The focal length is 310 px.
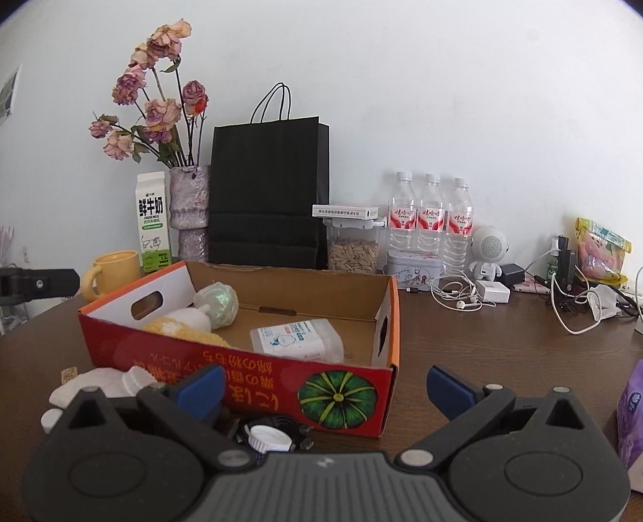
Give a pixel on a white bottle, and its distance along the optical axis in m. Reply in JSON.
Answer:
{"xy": [109, 380], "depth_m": 0.235}

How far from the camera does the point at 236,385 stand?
229mm

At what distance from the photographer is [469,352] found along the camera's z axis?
0.35 meters

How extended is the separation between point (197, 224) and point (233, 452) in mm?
696

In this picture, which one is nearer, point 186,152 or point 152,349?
point 152,349

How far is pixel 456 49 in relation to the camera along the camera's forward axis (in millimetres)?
563

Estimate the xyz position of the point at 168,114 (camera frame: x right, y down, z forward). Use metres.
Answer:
(-0.320, -0.317, 0.547)

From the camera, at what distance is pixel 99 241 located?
0.93 m

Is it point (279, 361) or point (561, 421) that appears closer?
point (561, 421)

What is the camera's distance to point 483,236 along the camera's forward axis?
23.65 inches

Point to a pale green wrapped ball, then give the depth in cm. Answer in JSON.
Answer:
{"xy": [218, 305], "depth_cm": 37.3}

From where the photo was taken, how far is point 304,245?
0.63 metres

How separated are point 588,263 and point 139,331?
87.6 centimetres

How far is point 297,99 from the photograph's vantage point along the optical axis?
0.68 metres

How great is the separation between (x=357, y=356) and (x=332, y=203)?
0.45 m

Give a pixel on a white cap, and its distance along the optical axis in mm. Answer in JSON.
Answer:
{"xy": [266, 437], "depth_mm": 187}

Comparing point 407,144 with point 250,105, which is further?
point 250,105

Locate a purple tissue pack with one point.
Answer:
[638, 418]

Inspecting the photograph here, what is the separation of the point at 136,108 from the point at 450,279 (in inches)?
40.56

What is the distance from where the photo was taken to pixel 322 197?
0.63 metres

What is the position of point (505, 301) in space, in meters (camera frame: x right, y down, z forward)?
(0.352, 0.071, 0.518)
